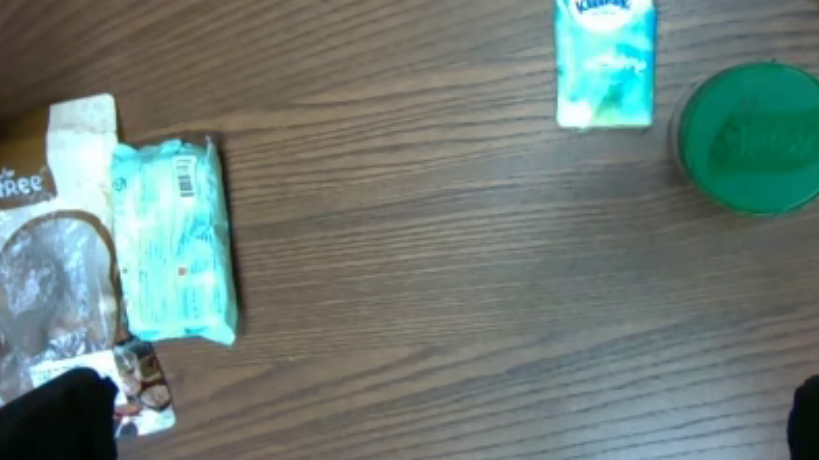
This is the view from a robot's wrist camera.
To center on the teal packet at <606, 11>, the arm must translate right.
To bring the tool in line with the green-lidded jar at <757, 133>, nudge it right.
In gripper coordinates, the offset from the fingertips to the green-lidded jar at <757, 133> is 12.1 cm right, 3.6 cm down and 19.2 cm forward.
